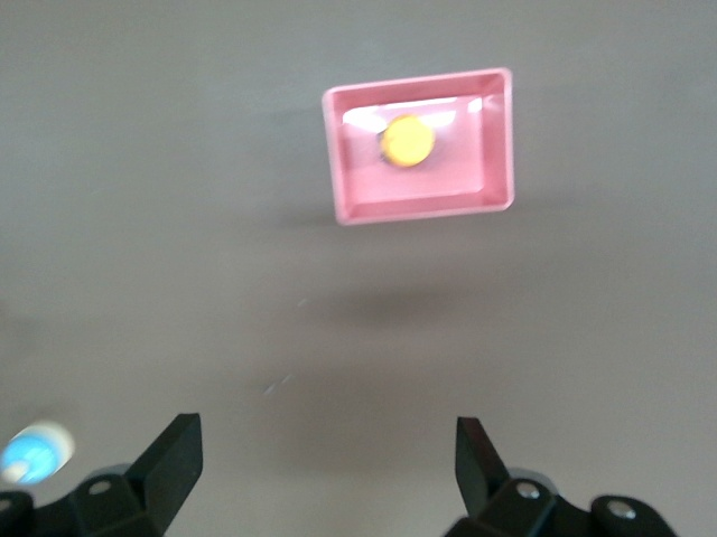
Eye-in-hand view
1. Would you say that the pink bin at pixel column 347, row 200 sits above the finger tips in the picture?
Yes.
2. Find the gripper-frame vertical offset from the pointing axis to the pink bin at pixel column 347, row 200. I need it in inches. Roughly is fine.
4 in up.
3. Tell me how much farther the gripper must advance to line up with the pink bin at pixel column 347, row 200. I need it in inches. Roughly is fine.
10 in.
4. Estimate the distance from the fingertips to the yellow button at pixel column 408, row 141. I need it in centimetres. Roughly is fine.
24 cm.
